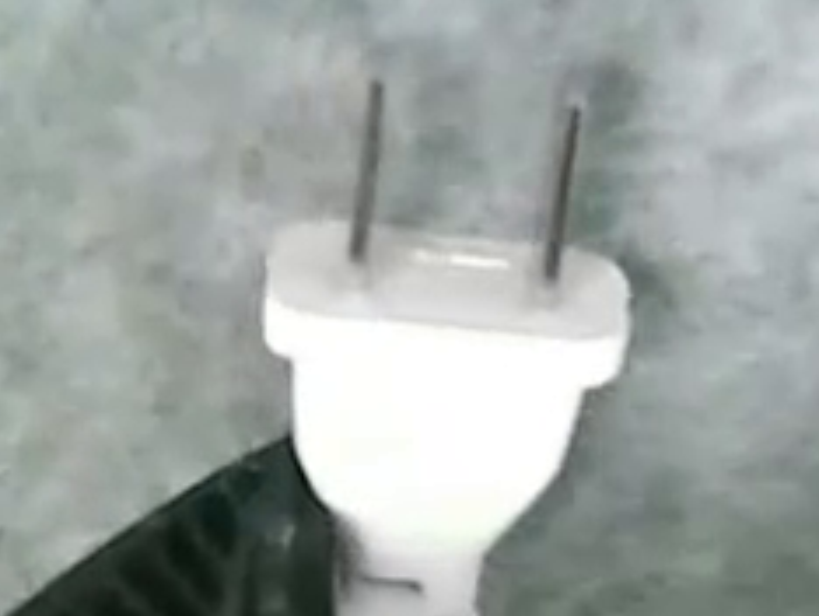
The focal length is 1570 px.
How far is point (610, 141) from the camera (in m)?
0.12
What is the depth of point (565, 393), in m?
0.11
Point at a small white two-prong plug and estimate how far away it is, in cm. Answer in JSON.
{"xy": [442, 365], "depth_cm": 10.6}
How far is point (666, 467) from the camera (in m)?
0.13
